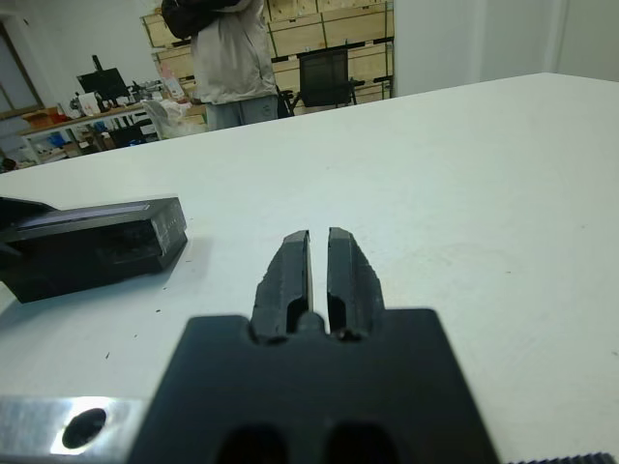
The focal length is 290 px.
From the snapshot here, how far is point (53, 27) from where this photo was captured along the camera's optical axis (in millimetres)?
2805

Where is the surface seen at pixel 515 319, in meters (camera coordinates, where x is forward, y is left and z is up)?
(0.124, -0.085, -0.031)

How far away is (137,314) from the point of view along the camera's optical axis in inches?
6.35

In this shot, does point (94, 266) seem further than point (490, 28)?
No

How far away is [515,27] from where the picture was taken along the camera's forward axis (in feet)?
6.77

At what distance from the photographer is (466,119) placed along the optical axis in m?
0.42

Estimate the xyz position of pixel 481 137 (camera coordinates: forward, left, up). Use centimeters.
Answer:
(34.8, -19.6, 13.4)

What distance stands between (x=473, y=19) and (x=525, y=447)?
290.7cm

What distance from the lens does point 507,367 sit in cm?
10.6

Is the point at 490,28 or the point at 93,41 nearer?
the point at 490,28

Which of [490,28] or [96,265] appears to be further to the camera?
[490,28]

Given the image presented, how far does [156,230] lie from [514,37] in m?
2.92

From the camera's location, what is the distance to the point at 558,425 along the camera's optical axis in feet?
0.28

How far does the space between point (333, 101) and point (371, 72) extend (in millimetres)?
545

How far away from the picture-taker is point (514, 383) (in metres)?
0.10

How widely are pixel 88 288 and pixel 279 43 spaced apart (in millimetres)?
2913

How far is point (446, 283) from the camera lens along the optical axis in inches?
5.86
